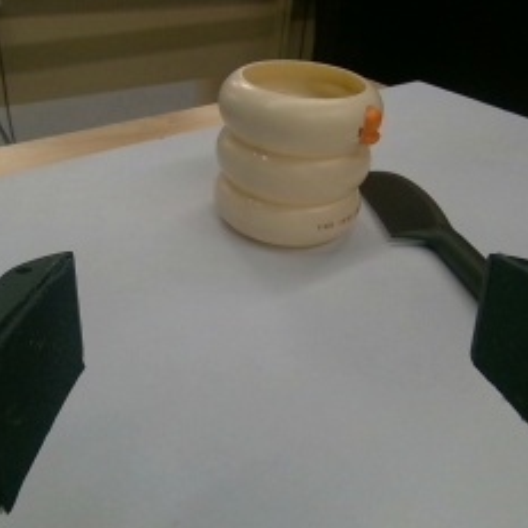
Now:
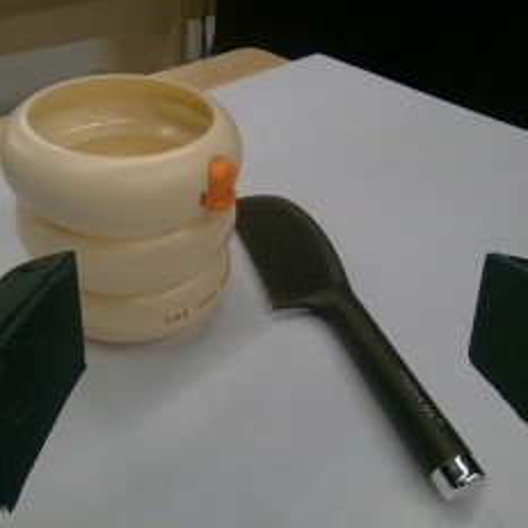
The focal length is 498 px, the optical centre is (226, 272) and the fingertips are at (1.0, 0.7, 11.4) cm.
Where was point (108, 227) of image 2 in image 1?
[291, 146]
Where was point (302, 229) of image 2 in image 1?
[413, 193]
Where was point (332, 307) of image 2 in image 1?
[438, 238]
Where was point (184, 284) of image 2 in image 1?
[333, 203]
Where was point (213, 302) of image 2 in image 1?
[348, 225]
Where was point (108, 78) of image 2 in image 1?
[284, 63]
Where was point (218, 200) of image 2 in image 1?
[368, 135]
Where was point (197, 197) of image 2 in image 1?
[356, 130]
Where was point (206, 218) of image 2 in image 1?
[357, 152]
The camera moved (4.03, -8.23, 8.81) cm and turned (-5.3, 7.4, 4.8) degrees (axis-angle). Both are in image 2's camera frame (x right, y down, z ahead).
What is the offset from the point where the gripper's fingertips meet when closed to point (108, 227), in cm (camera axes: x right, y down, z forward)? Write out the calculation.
Match in image 1: (291, 146)
Lens distortion: small
With the camera's turn undone = (291, 146) rotated by (5.3, -7.4, -4.8) degrees = (214, 94)
Disparity in y = 94 - 227 = -133 px
Pixels from centre = 94 - 272 = -178 px
Depth = (focal length · move down - pixels from centre · move ahead) / disparity = (498 · (-8.23) - (-178) · 8.81) / (-133) = (-4098.54 - (-1568.18)) / (-133) = -2530.36 / (-133) = 19.0 cm
Right of the camera = (x - centre x) · depth / focal length = (108 - 226) · 19.0 / 498 = -4.5 cm
Down from the camera = (y - centre y) · depth / focal length = (227 - 272) · 19.0 / 498 = -1.7 cm
Offset = (right, down, depth) - fingertips = (-4.5, -1.7, 19.0) - (1.0, 0.7, 11.4) = (-5.5, -2.4, 7.6) cm
If I closed now, would that point be between the fingertips? no
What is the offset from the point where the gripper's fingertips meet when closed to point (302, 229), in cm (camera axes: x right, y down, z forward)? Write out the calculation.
Match in image 1: (413, 193)
Lens distortion: small
With the camera's turn undone = (413, 193) rotated by (5.3, -7.4, -4.8) degrees = (337, 136)
Disparity in y = 136 - 229 = -93 px
Pixels from centre = 136 - 272 = -136 px
Depth = (focal length · move down - pixels from centre · move ahead) / disparity = (498 · (-8.23) - (-136) · 8.81) / (-93) = (-4098.54 - (-1198.16)) / (-93) = -2900.38 / (-93) = 31.2 cm
Right of the camera = (x - centre x) · depth / focal length = (302 - 226) · 31.2 / 498 = 4.8 cm
Down from the camera = (y - centre y) · depth / focal length = (229 - 272) · 31.2 / 498 = -2.7 cm
Offset = (right, down, depth) - fingertips = (4.8, -2.7, 31.2) - (1.0, 0.7, 11.4) = (3.8, -3.4, 19.8) cm
If I closed now, would that point be between the fingertips? no
